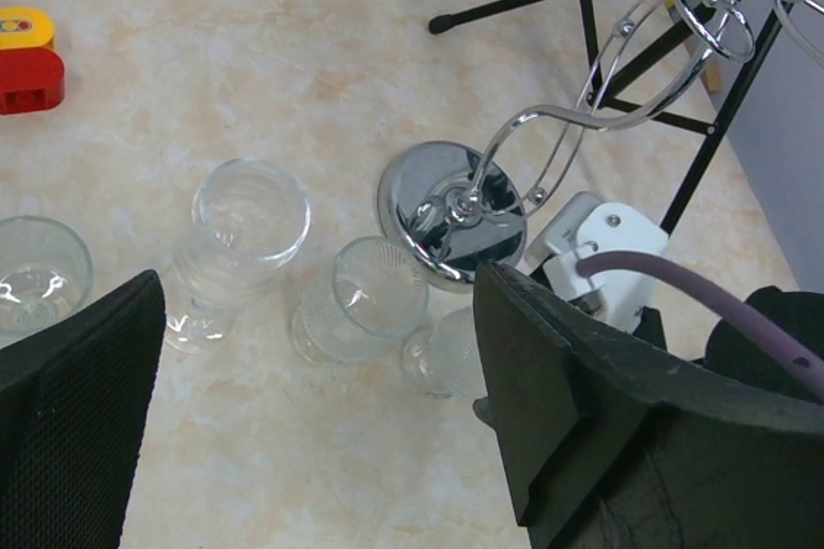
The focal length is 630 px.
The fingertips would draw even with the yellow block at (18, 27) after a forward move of 33.4 cm.
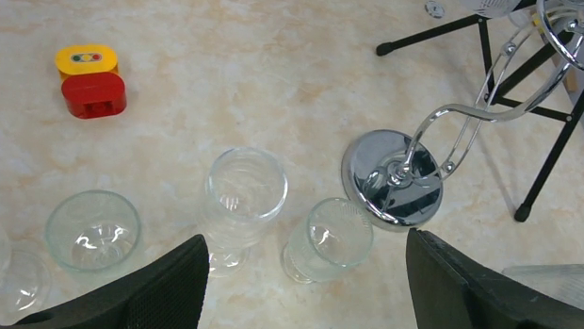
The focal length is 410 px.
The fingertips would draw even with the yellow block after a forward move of 32.4 cm.
